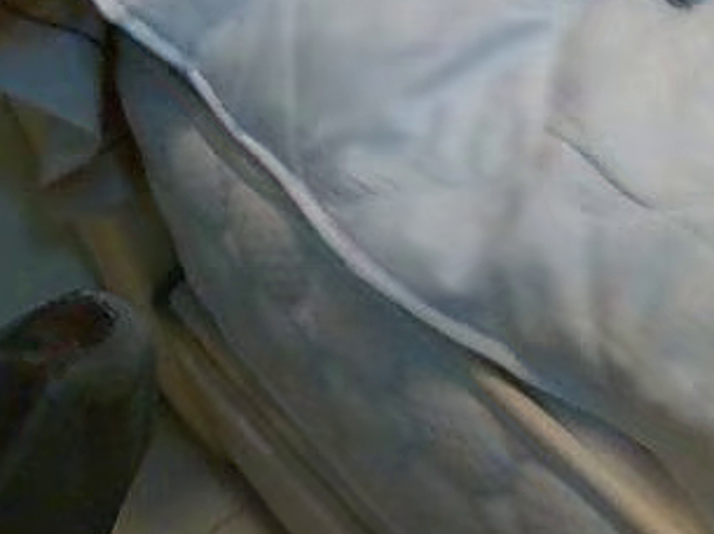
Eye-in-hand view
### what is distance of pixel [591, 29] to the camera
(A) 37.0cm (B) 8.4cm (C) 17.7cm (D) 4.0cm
(A) 37.0cm

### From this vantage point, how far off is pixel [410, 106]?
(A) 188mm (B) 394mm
(B) 394mm

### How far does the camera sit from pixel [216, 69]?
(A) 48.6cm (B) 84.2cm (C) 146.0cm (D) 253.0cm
(A) 48.6cm

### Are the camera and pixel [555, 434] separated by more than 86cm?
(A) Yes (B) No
(B) No

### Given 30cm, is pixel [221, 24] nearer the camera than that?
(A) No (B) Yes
(A) No

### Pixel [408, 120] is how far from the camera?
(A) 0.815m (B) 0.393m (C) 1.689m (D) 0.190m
(B) 0.393m

